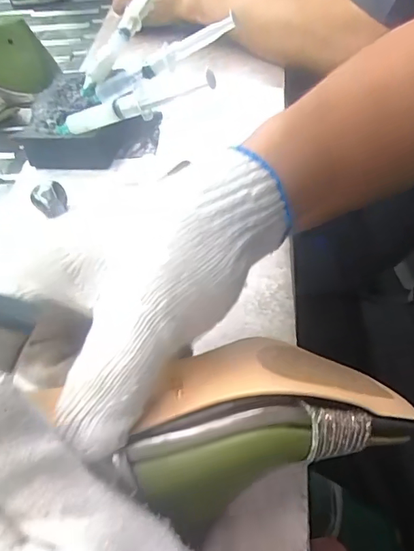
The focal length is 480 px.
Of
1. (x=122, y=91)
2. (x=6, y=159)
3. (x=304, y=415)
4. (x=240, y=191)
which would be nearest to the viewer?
(x=304, y=415)

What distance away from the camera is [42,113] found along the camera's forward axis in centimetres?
48.9

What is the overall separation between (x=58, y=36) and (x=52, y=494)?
91.0 cm

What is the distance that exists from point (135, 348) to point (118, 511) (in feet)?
0.184

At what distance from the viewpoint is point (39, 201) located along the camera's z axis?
41.8cm

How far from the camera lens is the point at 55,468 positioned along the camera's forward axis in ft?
0.515

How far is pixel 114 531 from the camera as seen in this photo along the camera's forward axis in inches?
6.05

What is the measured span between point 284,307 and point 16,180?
1.270 ft

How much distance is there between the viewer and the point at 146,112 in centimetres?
42.2

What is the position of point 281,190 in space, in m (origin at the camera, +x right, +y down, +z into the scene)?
(0.036, -0.039, 0.226)

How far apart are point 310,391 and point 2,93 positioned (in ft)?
1.822

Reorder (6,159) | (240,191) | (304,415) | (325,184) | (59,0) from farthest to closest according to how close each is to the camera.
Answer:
(59,0)
(6,159)
(325,184)
(240,191)
(304,415)

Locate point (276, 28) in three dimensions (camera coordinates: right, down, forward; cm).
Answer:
(8.1, -27.4, 55.8)

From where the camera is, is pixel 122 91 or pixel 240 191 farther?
pixel 122 91

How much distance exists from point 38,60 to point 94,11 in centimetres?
47.5

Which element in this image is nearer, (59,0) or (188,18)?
(188,18)

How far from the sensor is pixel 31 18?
0.959 metres

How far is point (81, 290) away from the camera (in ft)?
0.669

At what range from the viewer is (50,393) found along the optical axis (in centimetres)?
21.3

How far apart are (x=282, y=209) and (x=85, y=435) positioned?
132mm

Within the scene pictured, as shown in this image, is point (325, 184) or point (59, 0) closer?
point (325, 184)

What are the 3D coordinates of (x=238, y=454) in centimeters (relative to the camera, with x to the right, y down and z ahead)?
(1.3, 7.3, 18.8)

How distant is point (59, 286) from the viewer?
20.7 cm
